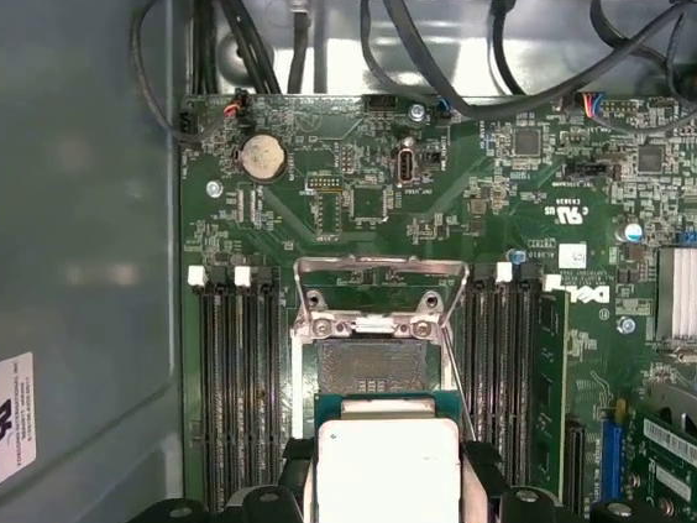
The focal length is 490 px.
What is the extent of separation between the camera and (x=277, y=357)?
0.235 m

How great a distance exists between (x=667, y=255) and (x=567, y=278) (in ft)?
0.151

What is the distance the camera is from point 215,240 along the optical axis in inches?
9.31

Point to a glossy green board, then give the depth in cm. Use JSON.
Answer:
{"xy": [339, 167], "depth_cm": 23.4}

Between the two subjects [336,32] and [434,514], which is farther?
[336,32]

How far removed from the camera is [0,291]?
12.2 cm

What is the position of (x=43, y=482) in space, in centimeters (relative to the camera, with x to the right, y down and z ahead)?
(-8.7, 6.3, 14.0)

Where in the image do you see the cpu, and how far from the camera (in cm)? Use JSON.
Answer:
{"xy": [387, 488], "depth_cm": 14.2}

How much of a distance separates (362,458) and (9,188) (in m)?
0.118

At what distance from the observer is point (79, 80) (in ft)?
0.511

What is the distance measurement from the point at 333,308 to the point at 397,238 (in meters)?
0.046

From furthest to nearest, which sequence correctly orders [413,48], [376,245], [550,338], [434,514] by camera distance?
[376,245]
[550,338]
[413,48]
[434,514]

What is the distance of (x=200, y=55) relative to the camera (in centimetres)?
24.9

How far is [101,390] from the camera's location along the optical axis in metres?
0.171

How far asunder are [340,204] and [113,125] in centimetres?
10.1

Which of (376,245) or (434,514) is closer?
(434,514)

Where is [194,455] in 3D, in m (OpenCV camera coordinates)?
(-0.075, 0.095, 0.239)

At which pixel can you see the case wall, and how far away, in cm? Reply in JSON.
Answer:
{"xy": [67, 215], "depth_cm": 15.0}

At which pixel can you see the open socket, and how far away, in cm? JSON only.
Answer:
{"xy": [368, 366], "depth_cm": 23.2}

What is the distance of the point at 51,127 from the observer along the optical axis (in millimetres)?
141

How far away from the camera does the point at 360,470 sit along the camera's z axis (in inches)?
5.58
